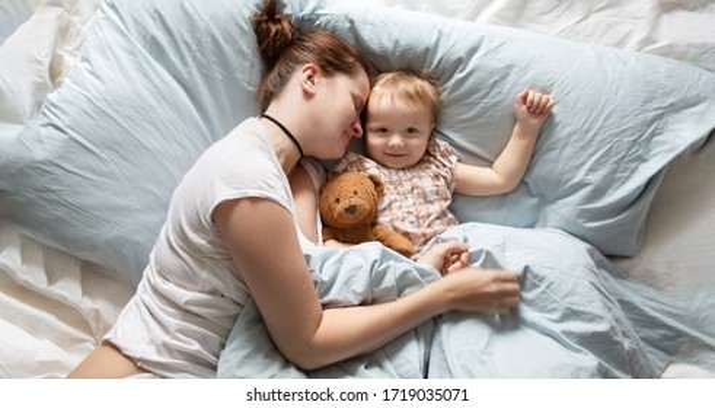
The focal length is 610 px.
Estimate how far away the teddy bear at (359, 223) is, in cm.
111.3
